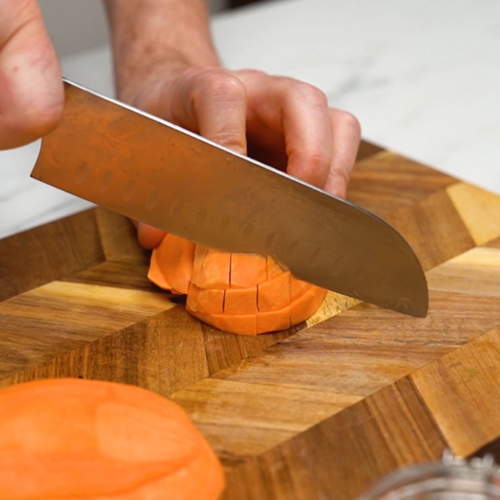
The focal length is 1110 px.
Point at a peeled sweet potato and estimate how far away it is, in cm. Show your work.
Location: (233, 288)
Opposite edges: (152, 261), (314, 312)
Size in pixels = √((314 − 152)² + (312 − 261)²) = 170 px
True size ≈ 7.3 cm
Depth = focal length × true size ÷ size in pixels = 1110 × 7.3 ÷ 170 = 47.7 cm
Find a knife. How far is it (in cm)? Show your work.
Location: (226, 200)
Opposite edges: (52, 131), (424, 284)
Size in pixels = √((424 − 52)² + (284 − 131)²) = 402 px
True size ≈ 16.9 cm
Depth = focal length × true size ÷ size in pixels = 1110 × 16.9 ÷ 402 = 46.7 cm
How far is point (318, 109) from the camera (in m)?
0.51
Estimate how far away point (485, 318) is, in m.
0.48
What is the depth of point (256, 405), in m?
0.44
